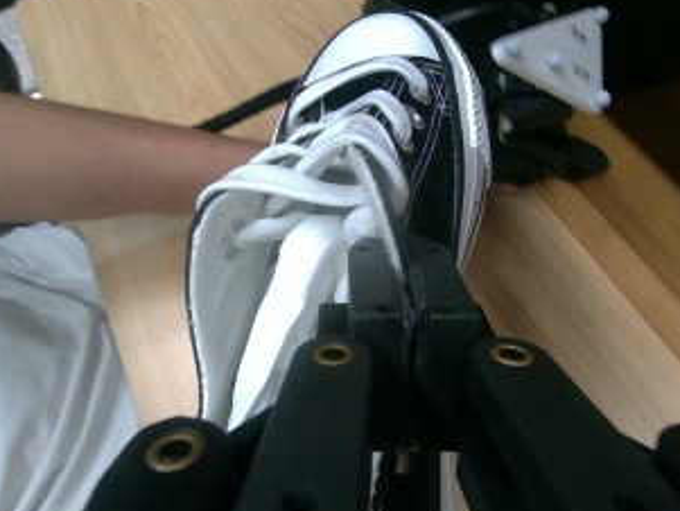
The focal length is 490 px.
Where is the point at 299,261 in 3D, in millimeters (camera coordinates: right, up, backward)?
(-10, -1, -123)

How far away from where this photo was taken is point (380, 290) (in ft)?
0.288

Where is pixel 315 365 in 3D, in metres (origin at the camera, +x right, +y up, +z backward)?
(-0.004, -0.016, -0.070)

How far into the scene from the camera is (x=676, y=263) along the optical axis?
0.313m

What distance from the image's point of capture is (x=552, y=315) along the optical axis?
0.314 meters

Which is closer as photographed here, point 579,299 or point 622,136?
point 579,299

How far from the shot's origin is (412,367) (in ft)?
0.270

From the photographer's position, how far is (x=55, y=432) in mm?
347

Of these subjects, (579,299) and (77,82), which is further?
(77,82)

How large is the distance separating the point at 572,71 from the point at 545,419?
21.2 centimetres

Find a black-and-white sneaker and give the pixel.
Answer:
(364, 163)

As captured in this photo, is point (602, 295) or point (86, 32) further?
point (86, 32)

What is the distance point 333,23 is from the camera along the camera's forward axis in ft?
1.466

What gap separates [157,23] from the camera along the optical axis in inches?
18.88

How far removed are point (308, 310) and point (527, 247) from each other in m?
0.256

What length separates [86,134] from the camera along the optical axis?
0.283m

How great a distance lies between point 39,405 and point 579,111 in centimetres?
45.4

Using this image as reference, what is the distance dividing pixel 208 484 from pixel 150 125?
0.286 metres
